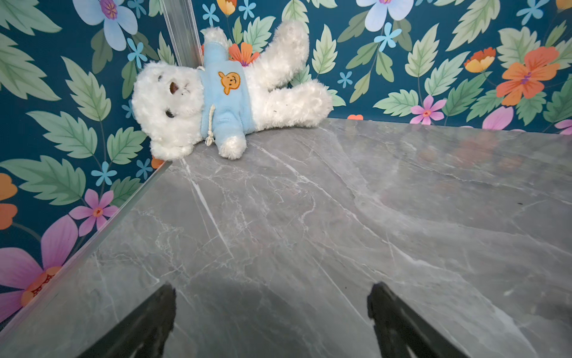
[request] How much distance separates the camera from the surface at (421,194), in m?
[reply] 0.250 m
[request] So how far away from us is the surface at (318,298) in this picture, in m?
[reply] 0.169 m
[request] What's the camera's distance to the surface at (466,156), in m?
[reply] 0.306 m
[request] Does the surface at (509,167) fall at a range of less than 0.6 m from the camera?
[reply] Yes
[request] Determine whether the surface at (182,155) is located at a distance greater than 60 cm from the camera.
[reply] No
